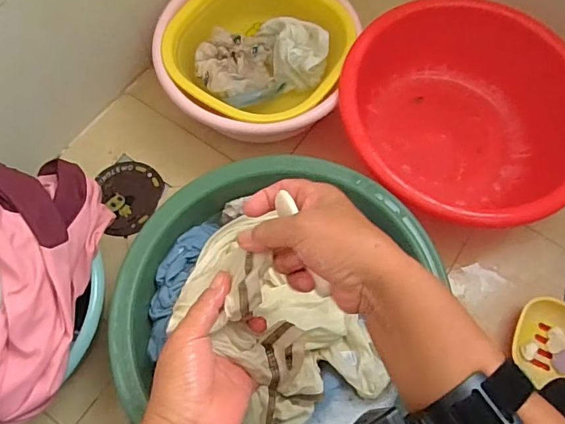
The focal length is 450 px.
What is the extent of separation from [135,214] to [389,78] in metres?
0.481

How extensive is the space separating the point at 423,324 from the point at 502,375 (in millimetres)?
49

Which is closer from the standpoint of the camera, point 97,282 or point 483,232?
point 97,282

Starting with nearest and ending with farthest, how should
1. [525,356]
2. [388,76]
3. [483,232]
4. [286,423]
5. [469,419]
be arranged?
[469,419] < [286,423] < [525,356] < [483,232] < [388,76]

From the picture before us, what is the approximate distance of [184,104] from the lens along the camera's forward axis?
0.652 meters

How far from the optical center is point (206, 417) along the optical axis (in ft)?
1.022

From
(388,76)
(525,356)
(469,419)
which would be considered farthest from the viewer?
(388,76)

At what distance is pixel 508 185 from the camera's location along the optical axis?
0.709 meters

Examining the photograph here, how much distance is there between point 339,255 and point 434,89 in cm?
59.4

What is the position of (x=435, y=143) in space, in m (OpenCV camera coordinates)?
(0.255, -0.114, 0.751)

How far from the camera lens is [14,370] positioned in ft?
1.511

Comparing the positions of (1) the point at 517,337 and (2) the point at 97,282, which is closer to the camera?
(2) the point at 97,282

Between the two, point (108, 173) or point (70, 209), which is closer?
point (70, 209)

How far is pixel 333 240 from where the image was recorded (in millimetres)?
297

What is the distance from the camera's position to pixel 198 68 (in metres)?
0.668

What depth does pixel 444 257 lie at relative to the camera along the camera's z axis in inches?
26.68

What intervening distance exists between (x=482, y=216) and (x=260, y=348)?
1.148 feet

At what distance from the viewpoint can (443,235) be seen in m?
0.684

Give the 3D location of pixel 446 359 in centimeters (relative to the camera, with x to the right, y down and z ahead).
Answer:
(9.2, 8.3, 25.6)

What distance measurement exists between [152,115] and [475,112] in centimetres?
55.3

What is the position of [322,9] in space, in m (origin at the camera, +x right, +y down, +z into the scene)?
(0.062, -0.314, 0.693)

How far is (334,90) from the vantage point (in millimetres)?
643

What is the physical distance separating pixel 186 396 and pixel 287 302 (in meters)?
0.213
